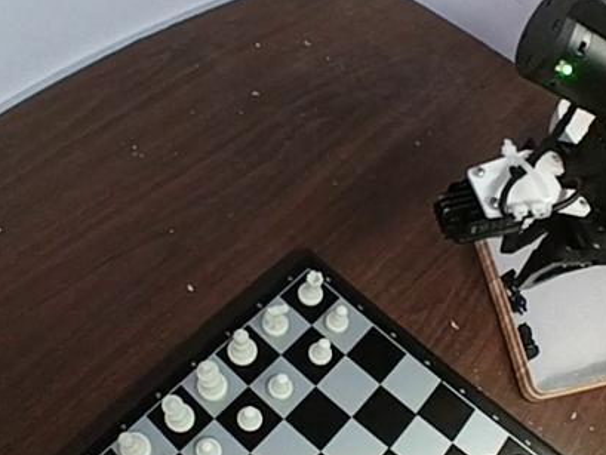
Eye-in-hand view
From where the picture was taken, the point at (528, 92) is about 57.2cm away.
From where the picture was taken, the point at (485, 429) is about 31.3cm away.
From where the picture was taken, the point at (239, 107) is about 48.5cm away.
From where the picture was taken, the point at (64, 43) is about 49.0cm away.
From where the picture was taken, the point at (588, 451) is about 32.1cm away.
